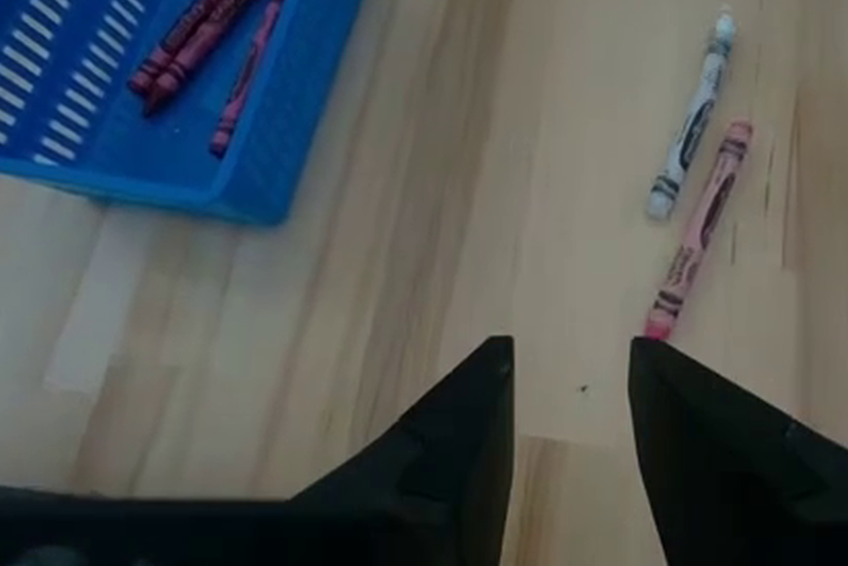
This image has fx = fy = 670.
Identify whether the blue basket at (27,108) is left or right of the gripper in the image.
left
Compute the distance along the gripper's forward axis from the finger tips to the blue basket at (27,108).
14.2 cm
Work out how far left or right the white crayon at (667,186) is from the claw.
right by 3.9 cm
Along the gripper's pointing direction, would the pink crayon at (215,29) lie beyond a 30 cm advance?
no
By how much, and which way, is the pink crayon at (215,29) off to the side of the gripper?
left by 13.5 cm
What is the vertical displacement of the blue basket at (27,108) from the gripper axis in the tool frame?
up by 2.4 cm
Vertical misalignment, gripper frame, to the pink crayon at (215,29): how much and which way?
up by 4.9 cm
